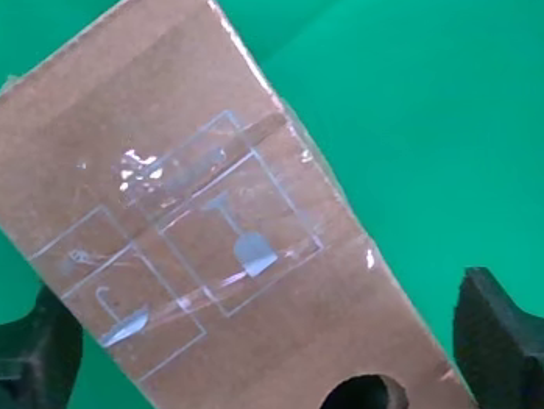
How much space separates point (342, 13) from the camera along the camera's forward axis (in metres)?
0.363

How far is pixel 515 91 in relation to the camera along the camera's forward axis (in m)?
0.405

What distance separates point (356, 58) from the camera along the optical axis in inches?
14.61

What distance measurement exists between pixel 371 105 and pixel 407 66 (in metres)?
0.028

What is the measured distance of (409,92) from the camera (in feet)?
1.266

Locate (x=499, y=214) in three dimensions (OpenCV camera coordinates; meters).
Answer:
(0.138, 0.007, 0.425)

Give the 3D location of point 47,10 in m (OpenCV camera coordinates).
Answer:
(-0.106, -0.091, 0.320)

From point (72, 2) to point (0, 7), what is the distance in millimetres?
33

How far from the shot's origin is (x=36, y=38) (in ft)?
1.054

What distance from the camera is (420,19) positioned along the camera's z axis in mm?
377

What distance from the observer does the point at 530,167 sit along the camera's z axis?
0.422m

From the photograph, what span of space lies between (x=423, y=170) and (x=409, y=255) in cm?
5.1

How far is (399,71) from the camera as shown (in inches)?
14.99
